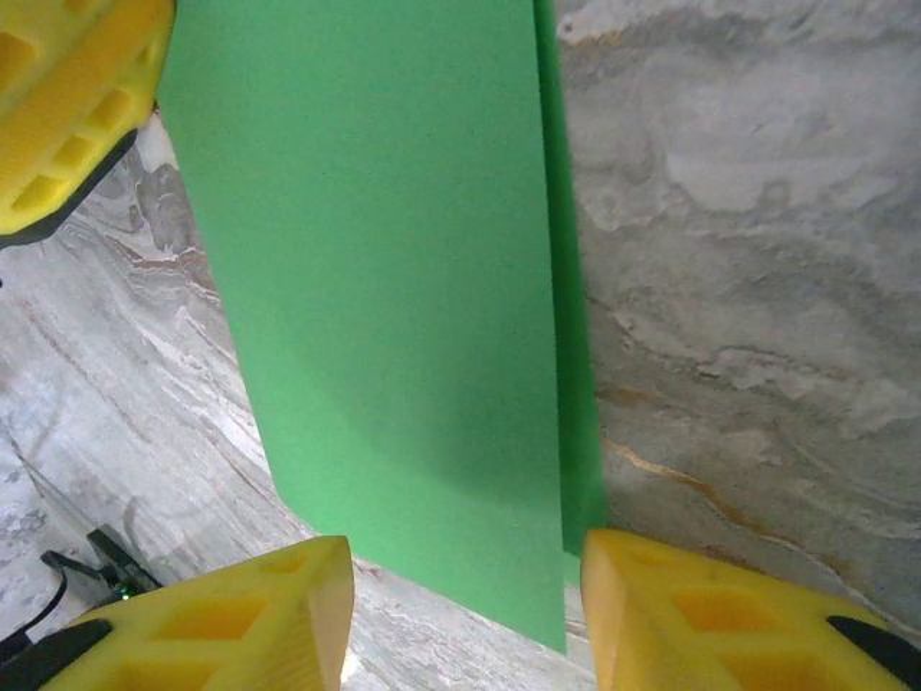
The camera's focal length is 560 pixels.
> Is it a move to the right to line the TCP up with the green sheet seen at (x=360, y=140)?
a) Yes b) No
b) No
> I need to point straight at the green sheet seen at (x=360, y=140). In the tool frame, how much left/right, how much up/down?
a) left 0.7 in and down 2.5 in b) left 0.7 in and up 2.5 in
b) left 0.7 in and up 2.5 in
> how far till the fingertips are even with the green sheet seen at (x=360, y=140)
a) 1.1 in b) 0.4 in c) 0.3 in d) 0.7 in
a) 1.1 in
